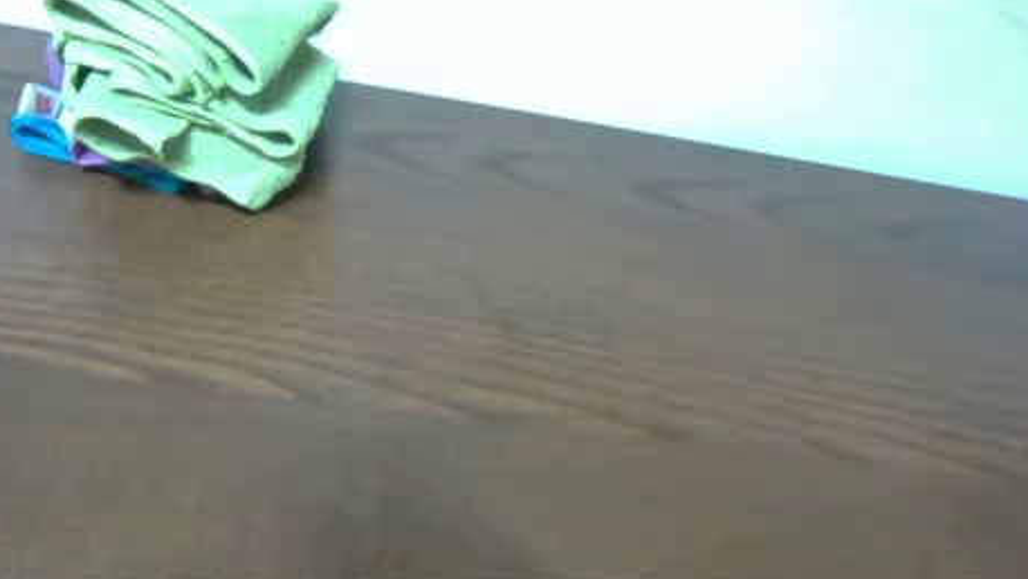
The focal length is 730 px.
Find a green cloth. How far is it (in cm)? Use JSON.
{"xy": [200, 79], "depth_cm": 36.2}
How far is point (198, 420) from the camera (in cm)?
29.7
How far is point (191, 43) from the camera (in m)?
0.355
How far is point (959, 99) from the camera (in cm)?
60.1
